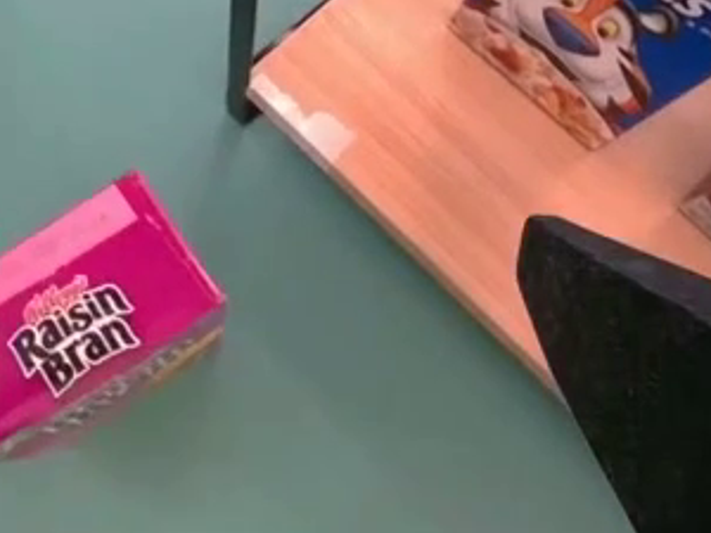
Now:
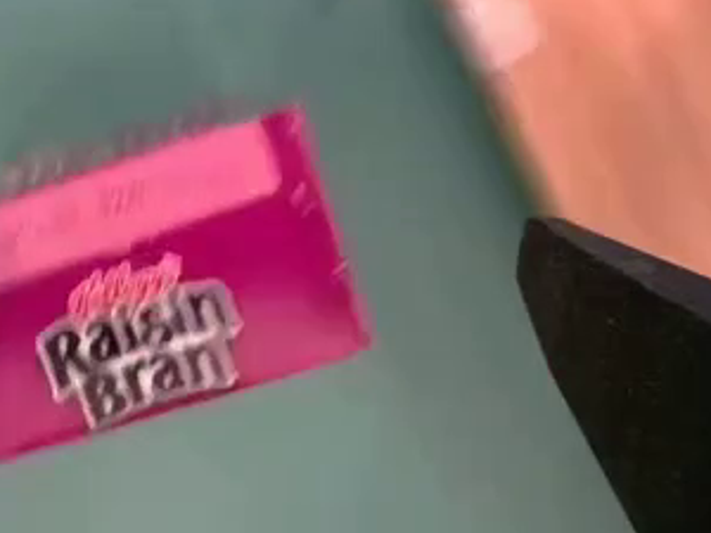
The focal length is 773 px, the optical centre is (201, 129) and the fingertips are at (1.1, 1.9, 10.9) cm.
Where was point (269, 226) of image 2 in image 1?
[136, 242]
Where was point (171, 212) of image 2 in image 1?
[75, 248]
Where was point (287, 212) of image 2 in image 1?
[145, 231]
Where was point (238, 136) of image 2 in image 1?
[108, 194]
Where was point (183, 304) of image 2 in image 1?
[94, 300]
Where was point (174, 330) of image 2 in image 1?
[92, 317]
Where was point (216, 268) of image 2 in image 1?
[110, 276]
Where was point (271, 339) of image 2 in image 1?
[155, 311]
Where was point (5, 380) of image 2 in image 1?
out of view
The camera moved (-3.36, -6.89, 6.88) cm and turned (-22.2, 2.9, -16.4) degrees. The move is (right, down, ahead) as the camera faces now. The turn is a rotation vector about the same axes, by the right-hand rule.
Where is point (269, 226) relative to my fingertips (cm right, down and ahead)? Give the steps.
Match in image 1: (136, 242)
Lens distortion: small
Corrected for the turn = (136, 242) rotated by (22.2, -2.9, 16.4) degrees = (108, -88)
Shift in y = -88 − 226 = -314 px
Pixels from centre = -88 − 129 = -217 px
Depth = (focal length × move down − pixels from centre × move ahead) ÷ shift = (773 × (-6.89) − (-217) × 6.88) ÷ (-314) = (-5325.97 − (-1492.96)) ÷ (-314) = -3833.01 ÷ (-314) = 12.2 cm
Right of the camera = (x − centre x) × depth ÷ focal length = (269 − 201) × 12.2 ÷ 773 = 1.1 cm
Down from the camera = (y − centre y) × depth ÷ focal length = (226 − 129) × 12.2 ÷ 773 = 1.5 cm
Offset = (right, down, depth) − fingertips = (1.1, 1.5, 12.2) − (1.1, 1.9, 10.9) = (0.0, -0.4, 1.3) cm
Between the fingers? maybe
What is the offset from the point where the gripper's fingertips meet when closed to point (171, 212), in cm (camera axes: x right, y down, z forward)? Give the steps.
Match in image 1: (75, 248)
Lens distortion: small
Corrected for the turn = (75, 248) rotated by (22.2, -2.9, 16.4) degrees = (45, -101)
Shift in y = -101 − 212 = -313 px
Pixels from centre = -101 − 129 = -230 px
Depth = (focal length × move down − pixels from centre × move ahead) ÷ shift = (773 × (-6.89) − (-230) × 6.88) ÷ (-313) = (-5325.97 − (-1582.4)) ÷ (-313) = -3743.57 ÷ (-313) = 12.0 cm
Right of the camera = (x − centre x) × depth ÷ focal length = (171 − 201) × 12.0 ÷ 773 = -0.5 cm
Down from the camera = (y − centre y) × depth ÷ focal length = (212 − 129) × 12.0 ÷ 773 = 1.3 cm
Offset = (right, down, depth) − fingertips = (-0.5, 1.3, 12.0) − (1.1, 1.9, 10.9) = (-1.6, -0.6, 1.1) cm
Between the fingers? maybe
